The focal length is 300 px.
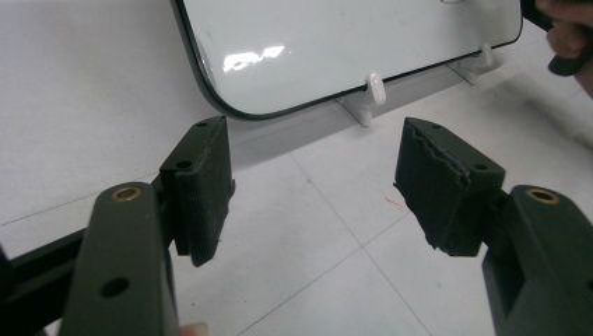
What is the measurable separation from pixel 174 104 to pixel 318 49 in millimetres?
99

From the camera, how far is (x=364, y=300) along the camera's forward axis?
0.152m

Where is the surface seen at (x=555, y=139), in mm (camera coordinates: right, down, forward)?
(258, -29, 299)

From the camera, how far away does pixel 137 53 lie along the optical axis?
0.216 metres

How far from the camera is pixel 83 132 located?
0.551 feet

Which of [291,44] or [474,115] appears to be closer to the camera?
[291,44]

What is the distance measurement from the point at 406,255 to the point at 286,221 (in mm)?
72

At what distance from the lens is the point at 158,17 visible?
24.8cm

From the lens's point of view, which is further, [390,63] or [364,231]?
[390,63]

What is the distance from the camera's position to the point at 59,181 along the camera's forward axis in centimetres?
14.9

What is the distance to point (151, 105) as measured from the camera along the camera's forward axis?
0.630 feet

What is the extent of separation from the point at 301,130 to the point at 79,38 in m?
0.168

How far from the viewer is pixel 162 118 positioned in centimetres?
18.8

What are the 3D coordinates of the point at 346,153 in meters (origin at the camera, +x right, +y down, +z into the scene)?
(0.034, -0.010, 0.212)

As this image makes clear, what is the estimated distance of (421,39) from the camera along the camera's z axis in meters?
0.246

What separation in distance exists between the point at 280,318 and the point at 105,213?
9.6 cm

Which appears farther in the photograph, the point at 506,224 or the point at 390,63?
the point at 390,63

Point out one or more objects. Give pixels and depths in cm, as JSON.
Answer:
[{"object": "whiteboard", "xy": [336, 42], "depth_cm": 19.6}]
